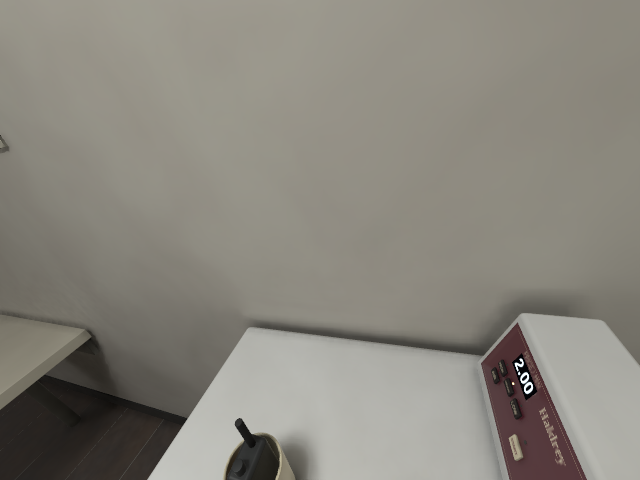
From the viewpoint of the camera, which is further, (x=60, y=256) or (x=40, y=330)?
(x=40, y=330)

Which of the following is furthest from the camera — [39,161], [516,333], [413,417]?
[39,161]

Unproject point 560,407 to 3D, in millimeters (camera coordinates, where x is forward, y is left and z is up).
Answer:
(292, -277, -193)

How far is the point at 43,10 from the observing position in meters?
0.429

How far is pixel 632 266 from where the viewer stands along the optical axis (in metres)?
0.364

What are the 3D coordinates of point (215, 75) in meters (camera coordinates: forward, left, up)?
(0.400, 0.165, 0.259)

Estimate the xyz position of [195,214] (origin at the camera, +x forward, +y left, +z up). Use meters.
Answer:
(0.567, 0.278, 0.057)

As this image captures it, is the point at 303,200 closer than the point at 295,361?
Yes

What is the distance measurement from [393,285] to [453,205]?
0.192 meters

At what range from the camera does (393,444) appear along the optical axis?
408 mm

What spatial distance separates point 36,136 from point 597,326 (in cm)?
113.8

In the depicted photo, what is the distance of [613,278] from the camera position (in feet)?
1.245

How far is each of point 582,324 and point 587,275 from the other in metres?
0.077

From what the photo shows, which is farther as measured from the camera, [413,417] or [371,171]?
[413,417]

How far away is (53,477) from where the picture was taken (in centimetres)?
131.0

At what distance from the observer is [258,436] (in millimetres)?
345

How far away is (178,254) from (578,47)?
2.590 feet

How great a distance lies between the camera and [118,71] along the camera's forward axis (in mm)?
445

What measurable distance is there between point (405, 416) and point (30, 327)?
167.7cm

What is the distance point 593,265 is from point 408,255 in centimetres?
26.1

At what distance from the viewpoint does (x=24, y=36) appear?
1.525ft

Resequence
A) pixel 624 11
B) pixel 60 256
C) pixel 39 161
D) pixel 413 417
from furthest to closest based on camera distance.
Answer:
pixel 60 256
pixel 39 161
pixel 413 417
pixel 624 11

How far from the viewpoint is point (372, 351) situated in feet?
1.839
